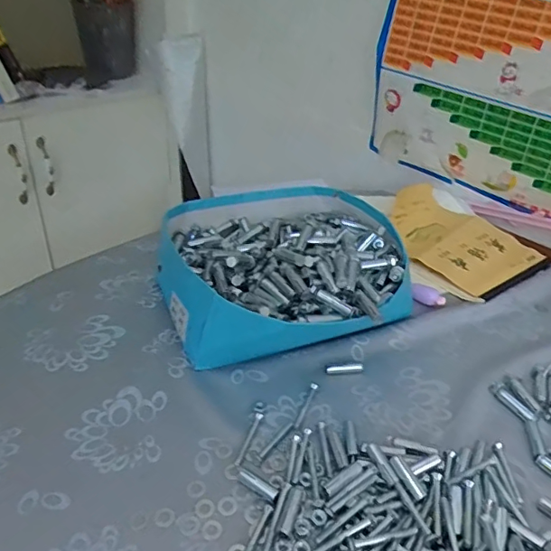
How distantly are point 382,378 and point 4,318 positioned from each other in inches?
16.99

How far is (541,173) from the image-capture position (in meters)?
0.799

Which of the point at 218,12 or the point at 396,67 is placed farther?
the point at 218,12

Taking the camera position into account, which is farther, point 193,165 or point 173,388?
point 193,165

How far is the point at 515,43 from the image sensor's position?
0.749 m

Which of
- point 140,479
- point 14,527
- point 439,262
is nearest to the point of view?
point 14,527

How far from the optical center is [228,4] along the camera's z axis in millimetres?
1288

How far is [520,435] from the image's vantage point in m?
0.503

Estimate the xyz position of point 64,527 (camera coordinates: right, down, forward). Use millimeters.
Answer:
(-163, 196, 405)

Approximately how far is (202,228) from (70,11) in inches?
32.67

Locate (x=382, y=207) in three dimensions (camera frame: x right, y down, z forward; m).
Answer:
(0.205, -0.131, 1.002)

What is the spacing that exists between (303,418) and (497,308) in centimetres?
32.3

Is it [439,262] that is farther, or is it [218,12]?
[218,12]

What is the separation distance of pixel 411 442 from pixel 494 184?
52.8cm

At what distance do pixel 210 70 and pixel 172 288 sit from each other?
3.014ft

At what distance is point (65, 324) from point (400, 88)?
2.201 feet

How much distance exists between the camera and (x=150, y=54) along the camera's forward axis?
1373 millimetres

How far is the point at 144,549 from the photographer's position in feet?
1.302

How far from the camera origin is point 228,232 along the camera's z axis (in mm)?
725

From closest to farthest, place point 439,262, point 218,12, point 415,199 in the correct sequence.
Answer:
1. point 439,262
2. point 415,199
3. point 218,12

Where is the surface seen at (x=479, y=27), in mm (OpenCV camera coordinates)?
(304, -370, 780)

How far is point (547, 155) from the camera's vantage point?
0.779 m

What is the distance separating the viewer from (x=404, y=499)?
430mm
